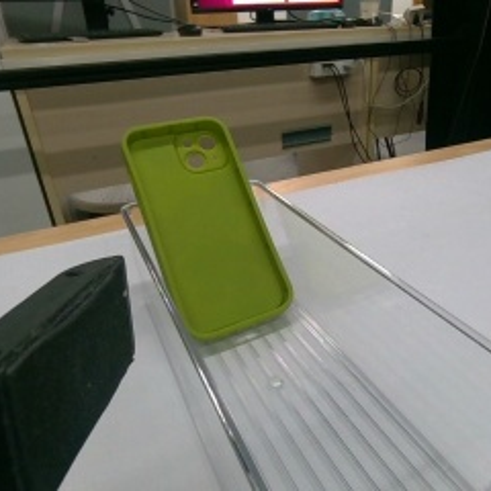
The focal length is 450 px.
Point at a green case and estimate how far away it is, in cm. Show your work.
Pixel: (219, 262)
Edges: (162, 123), (245, 326)
Apparent span = sqrt((245 - 162)^2 + (326 - 123)^2) = 219 px
Physical span ≈ 15.3 cm
Distance = focal length * physical span / apparent span = 450 * 15.3 / 219 = 31.4 cm
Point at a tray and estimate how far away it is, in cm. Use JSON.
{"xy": [367, 397], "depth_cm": 23.4}
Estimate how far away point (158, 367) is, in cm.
26.7
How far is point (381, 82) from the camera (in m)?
1.669
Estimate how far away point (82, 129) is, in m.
1.312
